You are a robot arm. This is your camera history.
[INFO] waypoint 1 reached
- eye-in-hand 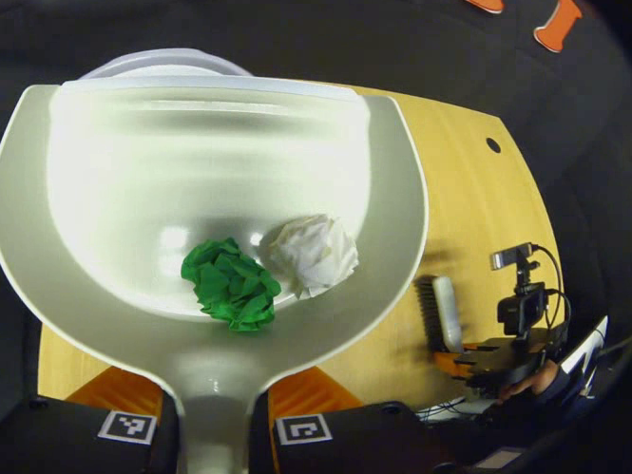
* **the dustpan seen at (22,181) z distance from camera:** 9.3cm
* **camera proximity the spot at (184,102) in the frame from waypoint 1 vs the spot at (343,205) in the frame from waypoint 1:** The spot at (184,102) in the frame from waypoint 1
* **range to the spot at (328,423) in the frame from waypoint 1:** 7.7cm
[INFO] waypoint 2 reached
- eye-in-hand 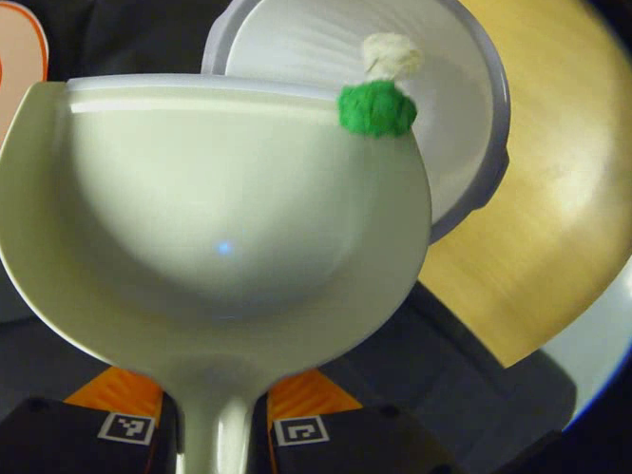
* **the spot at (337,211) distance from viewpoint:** 16.5cm
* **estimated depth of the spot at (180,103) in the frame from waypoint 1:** 13.3cm
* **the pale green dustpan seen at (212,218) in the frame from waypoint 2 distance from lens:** 14.5cm
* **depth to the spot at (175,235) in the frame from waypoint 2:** 14.0cm
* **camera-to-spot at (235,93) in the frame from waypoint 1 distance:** 13.9cm
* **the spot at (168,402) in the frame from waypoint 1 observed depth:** 8.1cm
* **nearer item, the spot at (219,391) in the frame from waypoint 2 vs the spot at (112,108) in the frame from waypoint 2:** The spot at (219,391) in the frame from waypoint 2
